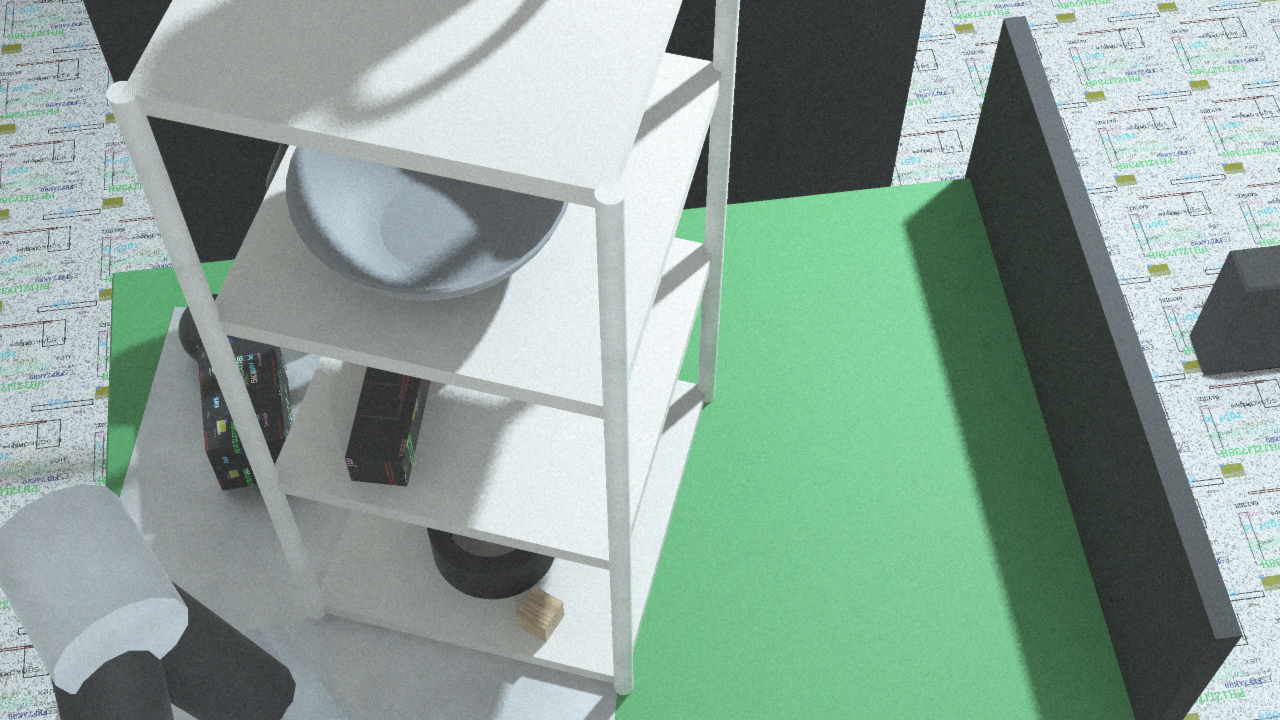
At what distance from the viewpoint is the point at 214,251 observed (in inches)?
82.54

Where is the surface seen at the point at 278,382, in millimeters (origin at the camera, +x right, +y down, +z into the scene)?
(-316, 20, 1521)

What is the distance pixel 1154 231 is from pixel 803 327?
49.53 inches

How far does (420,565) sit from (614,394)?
0.503m

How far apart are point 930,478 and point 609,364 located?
613mm

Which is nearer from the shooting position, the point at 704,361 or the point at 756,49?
the point at 704,361

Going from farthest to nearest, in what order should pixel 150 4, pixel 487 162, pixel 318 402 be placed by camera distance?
pixel 150 4, pixel 318 402, pixel 487 162

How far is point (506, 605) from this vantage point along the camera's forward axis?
4.814 ft

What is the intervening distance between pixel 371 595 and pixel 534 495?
0.263m

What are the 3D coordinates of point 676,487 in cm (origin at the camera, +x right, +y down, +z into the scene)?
(3.2, 11.2, 152.8)

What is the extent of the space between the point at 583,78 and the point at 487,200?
0.237 meters

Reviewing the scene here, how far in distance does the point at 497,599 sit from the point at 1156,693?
54.0 cm

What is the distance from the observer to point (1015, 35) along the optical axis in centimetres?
155.1

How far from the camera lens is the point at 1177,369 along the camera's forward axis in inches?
101.10

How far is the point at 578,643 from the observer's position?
1.448 m

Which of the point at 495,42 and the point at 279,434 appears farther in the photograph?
the point at 279,434

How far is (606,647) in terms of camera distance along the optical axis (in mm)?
1446

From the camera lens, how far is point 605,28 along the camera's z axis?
3.122 ft

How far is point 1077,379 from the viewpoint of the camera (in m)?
1.475

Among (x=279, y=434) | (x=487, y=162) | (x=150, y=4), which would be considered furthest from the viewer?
(x=150, y=4)

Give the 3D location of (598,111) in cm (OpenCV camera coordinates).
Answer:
(-2.2, -13.1, 92.0)

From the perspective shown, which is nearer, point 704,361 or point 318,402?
point 318,402

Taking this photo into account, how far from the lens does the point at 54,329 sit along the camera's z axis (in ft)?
8.570
